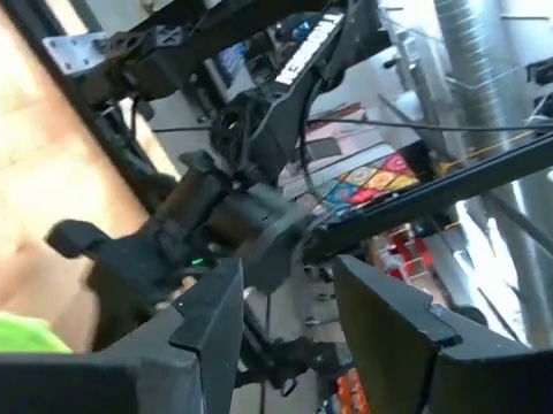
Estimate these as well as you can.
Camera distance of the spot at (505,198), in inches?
151.5 in
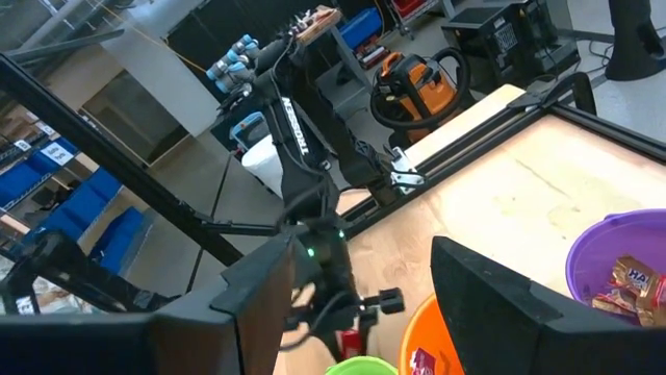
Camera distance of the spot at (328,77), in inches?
131.9 in
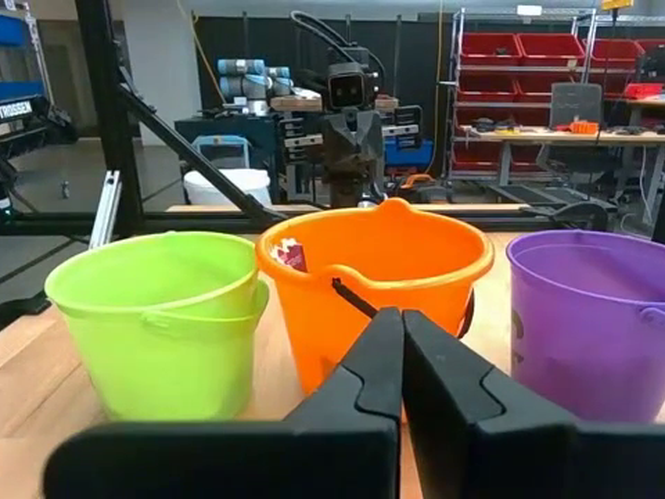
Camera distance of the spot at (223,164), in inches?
105.8 in
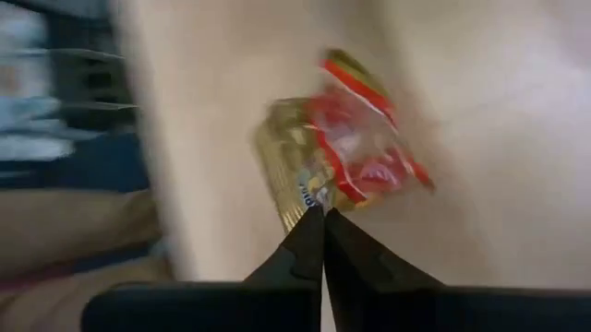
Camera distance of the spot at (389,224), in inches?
4.9 in
